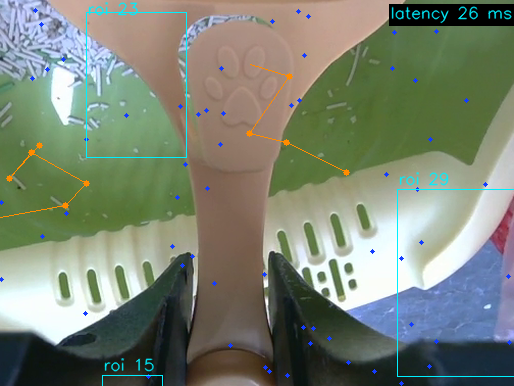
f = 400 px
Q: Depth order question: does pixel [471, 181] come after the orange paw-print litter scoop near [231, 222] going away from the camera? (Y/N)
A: Y.
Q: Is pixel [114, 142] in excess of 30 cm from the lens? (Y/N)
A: N.
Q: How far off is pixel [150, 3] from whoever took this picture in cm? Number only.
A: 8.9
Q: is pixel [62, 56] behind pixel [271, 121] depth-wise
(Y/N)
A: Y.
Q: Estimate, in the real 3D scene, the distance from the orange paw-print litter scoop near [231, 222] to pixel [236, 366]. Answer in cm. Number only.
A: 4.3
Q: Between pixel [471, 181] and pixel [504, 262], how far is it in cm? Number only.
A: 4.0
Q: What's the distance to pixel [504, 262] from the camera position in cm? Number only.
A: 16.7
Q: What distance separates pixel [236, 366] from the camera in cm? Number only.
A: 11.4
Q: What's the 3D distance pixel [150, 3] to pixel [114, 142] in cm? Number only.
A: 14.4
